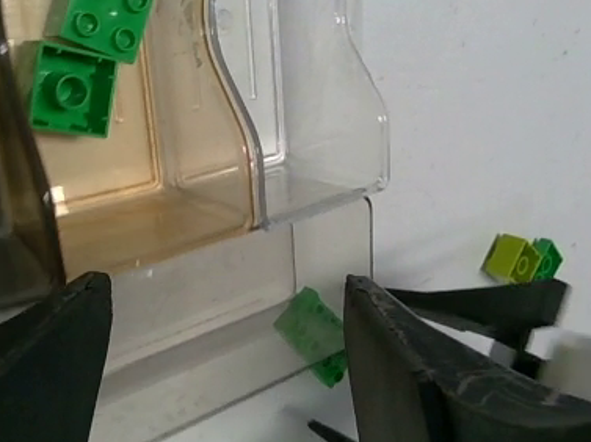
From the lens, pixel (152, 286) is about 295 millimetres away.
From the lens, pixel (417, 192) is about 409 millimetres away.
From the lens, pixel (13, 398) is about 87 millimetres away.
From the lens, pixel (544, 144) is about 495 millimetres away.
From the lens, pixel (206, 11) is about 231 millimetres away.
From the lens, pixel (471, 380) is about 85 millimetres away.
